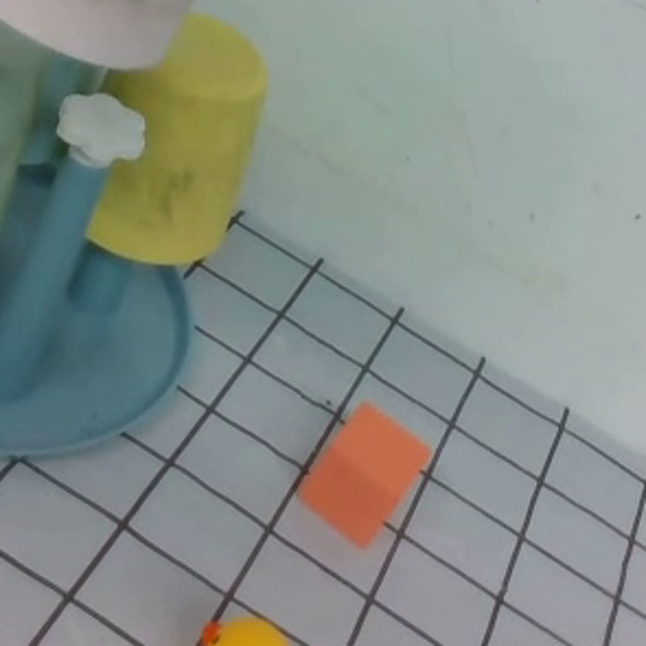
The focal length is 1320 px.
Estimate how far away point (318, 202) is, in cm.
57.8
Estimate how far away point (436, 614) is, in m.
0.473
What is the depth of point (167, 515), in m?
0.454
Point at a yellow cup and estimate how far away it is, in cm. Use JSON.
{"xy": [178, 143], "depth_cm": 44.4}
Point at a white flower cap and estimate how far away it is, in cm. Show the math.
Position in the image: (101, 130)
Opposite edges: (60, 131), (143, 131)
Size in the image = 143 - 60 = 83 px
Real size ~ 2.6 cm
Depth = focal length * real size / size in the image = 1320 * 2.6 / 83 = 41.3 cm
